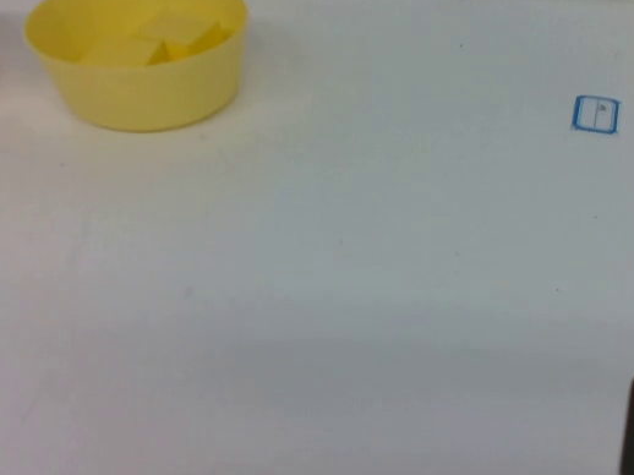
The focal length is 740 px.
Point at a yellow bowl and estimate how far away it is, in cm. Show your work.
Location: (141, 96)
Opposite edges: (36, 52), (242, 52)
Span in the image = 242 - 36 = 206 px
True span ≈ 11.4 cm
Depth = focal length × true span / span in the image = 740 × 11.4 / 206 = 41.0 cm
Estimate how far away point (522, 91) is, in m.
0.490
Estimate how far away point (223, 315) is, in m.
0.338
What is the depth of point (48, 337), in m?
0.326
